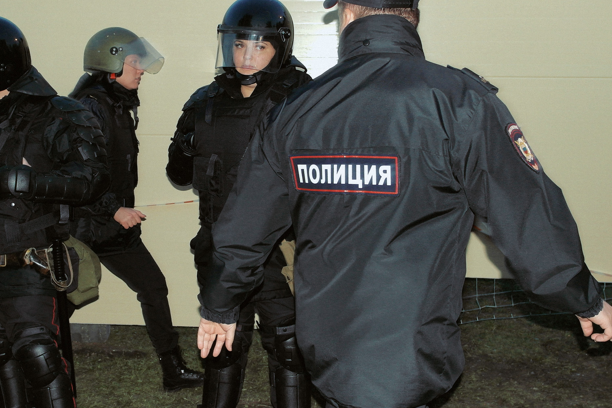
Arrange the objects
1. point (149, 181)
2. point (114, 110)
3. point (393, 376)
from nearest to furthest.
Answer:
point (393, 376) < point (114, 110) < point (149, 181)

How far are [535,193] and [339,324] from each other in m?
0.65

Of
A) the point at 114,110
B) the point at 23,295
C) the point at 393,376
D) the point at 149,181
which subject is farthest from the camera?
the point at 149,181

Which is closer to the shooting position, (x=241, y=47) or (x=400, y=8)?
(x=400, y=8)

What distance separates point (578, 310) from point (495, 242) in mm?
281

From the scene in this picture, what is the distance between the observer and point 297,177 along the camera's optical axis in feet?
7.60

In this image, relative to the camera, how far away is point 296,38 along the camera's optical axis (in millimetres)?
5093

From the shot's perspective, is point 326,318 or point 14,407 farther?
point 14,407

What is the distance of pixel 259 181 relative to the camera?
2403mm

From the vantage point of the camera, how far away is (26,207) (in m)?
3.36

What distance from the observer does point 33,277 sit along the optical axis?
3.35 meters

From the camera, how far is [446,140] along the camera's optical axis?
2155 mm

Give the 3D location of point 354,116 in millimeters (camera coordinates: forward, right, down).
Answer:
(2213, 136, -251)

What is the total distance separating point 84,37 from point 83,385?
228 cm

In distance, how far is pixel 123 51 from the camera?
15.1 ft

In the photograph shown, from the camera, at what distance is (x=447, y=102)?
2.14m

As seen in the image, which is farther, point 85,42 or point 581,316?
point 85,42

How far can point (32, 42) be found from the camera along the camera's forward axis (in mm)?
5108

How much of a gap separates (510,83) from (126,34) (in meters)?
2.48

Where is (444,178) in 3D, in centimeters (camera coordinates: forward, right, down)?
(217, 38, -7)

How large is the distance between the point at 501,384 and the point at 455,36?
7.15 ft

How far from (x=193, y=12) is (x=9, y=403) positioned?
106 inches

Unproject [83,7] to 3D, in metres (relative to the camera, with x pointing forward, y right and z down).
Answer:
(5.04, -1.49, -1.32)
